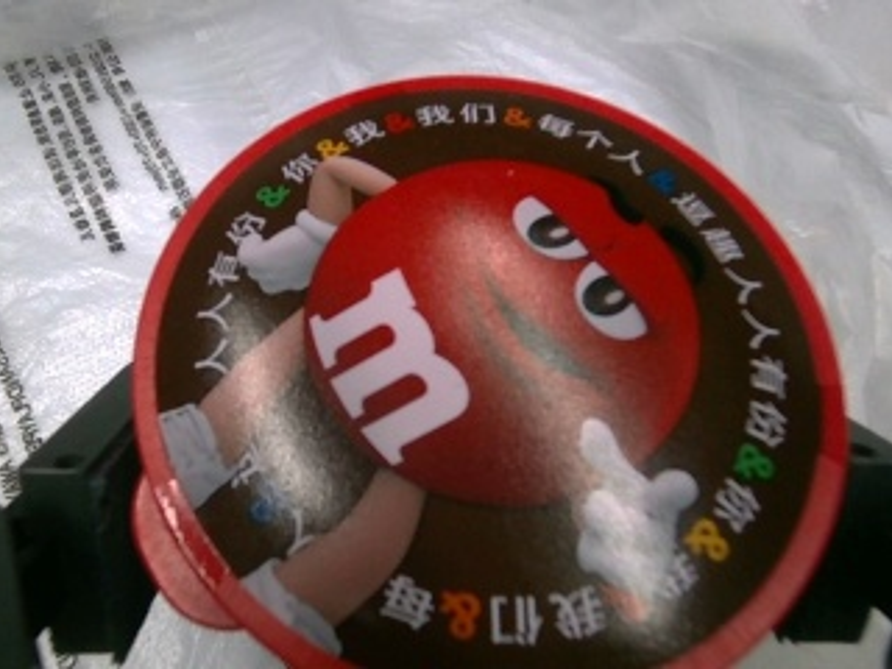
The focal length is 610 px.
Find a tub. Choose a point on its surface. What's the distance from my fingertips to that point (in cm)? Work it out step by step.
Where the fingertips would meet: at (426, 370), depth ≈ 11.2 cm
Tub: at (486, 363), depth ≈ 4.7 cm
Forward = object depth - fingertip depth = 4.7 - 11.2 = -6.5 cm
Right of the fingertips ≈ 0.0 cm
Down from the fingertips ≈ -0.4 cm
Straight-line distance = √(forward² + right² + down²) = √((-6.5)² + 0.0² + (-0.4)²) = 6.5 cm
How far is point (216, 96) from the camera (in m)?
0.163
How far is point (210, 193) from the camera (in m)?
0.056
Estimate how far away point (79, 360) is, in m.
0.132
